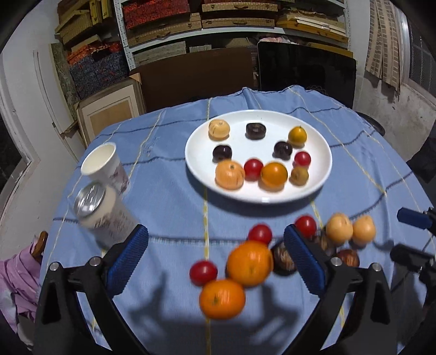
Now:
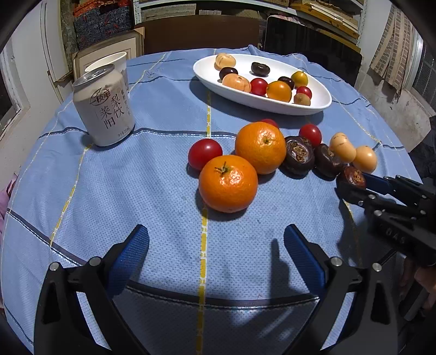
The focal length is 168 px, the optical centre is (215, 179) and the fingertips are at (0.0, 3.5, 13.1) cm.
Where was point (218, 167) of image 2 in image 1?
[211, 298]
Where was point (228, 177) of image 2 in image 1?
[218, 305]
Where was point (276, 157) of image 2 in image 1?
[262, 278]
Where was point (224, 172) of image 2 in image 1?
[216, 302]
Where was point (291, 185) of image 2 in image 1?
[280, 286]
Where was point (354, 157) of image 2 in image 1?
[351, 235]
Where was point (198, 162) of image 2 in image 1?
[197, 281]
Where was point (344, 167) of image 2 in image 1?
[339, 251]
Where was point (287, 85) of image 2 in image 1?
[281, 164]
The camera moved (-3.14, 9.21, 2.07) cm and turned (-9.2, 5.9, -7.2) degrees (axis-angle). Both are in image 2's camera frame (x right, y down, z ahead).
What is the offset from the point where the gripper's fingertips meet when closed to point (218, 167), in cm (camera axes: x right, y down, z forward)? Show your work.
Same point in image 1: (211, 298)
Lens distortion: too large to triangulate
Estimated depth ≈ 11.6 cm
Right of the camera = (x - centre x) * depth / focal length = (218 - 215) * 11.6 / 168 = 0.2 cm
Down from the camera = (y - centre y) * depth / focal length = (167 - 179) * 11.6 / 168 = -0.8 cm
From the fingertips = (right, down, depth) - fingertips = (0.2, -0.8, 11.6) - (0.0, 3.5, 13.1) = (0.2, -4.3, -1.5) cm
If I closed now, would that point be between the fingertips? no
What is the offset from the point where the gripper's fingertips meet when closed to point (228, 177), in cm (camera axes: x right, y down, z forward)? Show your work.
Same point in image 1: (218, 305)
Lens distortion: too large to triangulate
Estimated depth ≈ 11.3 cm
Right of the camera = (x - centre x) * depth / focal length = (228 - 215) * 11.3 / 168 = 0.9 cm
Down from the camera = (y - centre y) * depth / focal length = (177 - 179) * 11.3 / 168 = -0.1 cm
From the fingertips = (right, down, depth) - fingertips = (0.9, -0.1, 11.3) - (0.0, 3.5, 13.1) = (0.9, -3.6, -1.8) cm
If I closed now, would that point be between the fingertips? no
